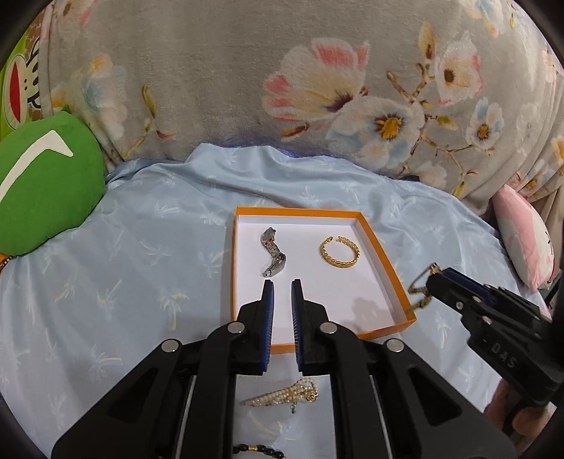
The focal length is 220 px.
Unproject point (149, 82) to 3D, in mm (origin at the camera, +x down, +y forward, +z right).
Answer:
(-261, 265, -235)

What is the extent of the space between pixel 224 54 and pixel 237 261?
328mm

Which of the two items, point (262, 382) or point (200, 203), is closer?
point (262, 382)

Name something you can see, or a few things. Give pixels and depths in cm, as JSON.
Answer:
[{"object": "blue sheet", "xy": [148, 254], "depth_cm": 24.8}]

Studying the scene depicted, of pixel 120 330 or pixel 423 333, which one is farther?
pixel 423 333

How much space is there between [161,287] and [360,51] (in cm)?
46.3

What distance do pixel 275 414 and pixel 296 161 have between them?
1.252 feet

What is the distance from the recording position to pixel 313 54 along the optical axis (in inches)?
10.47

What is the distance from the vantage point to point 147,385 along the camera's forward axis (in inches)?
1.73

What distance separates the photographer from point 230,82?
302 mm

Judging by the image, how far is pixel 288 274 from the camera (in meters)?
0.276

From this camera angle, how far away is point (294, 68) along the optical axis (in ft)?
0.944

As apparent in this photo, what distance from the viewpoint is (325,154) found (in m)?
0.441

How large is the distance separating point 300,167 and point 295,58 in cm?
19.9

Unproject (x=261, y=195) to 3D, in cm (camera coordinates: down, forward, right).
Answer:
(-5.8, 36.2, -3.5)

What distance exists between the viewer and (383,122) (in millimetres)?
366

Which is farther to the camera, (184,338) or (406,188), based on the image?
(406,188)

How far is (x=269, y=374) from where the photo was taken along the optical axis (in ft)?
0.575
